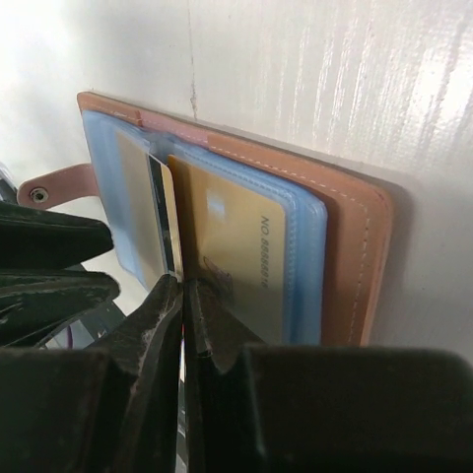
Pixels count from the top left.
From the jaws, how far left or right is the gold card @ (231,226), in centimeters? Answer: Just about 1.5 cm right.
